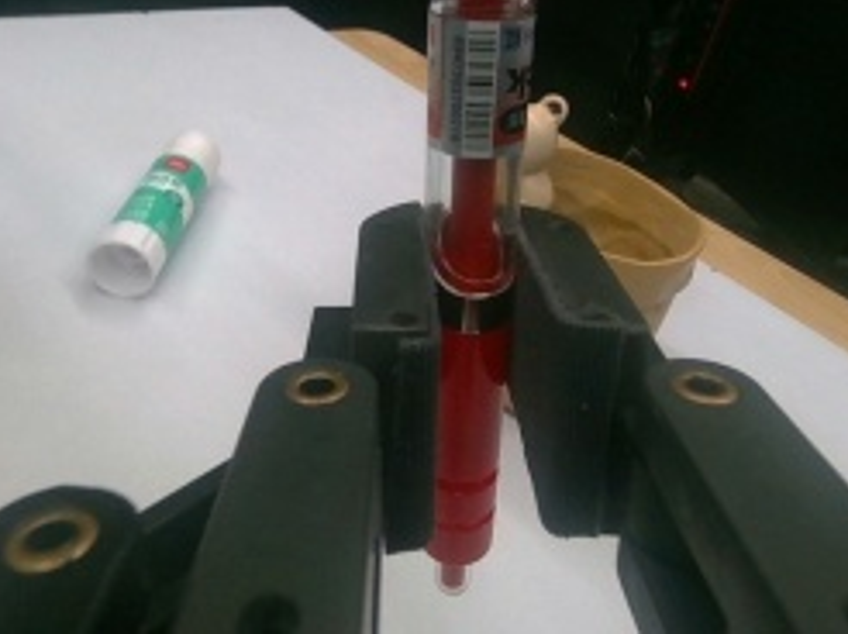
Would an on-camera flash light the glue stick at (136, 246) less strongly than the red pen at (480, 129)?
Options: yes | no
yes
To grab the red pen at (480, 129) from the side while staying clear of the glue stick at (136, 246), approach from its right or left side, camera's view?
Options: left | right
right
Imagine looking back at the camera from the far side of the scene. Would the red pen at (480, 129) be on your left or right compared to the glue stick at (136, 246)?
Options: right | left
left
